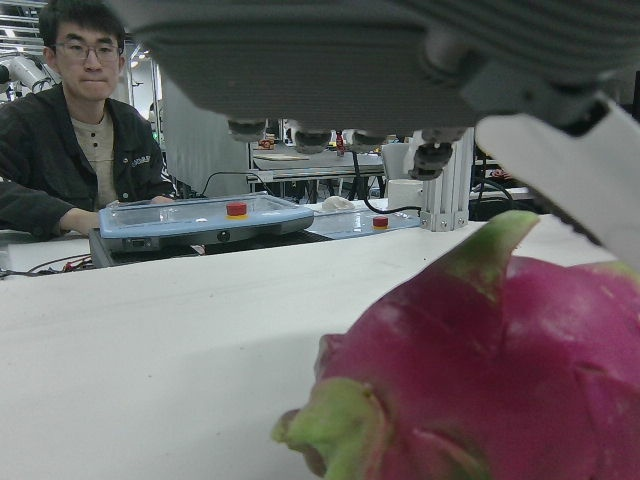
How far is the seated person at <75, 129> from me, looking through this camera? approximately 119.7 cm
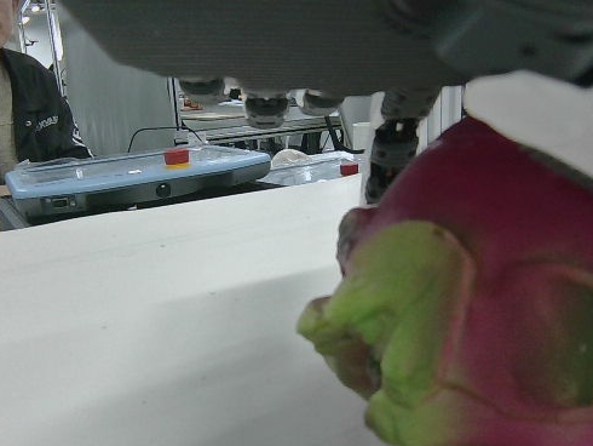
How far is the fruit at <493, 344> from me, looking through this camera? approximately 11.3 cm
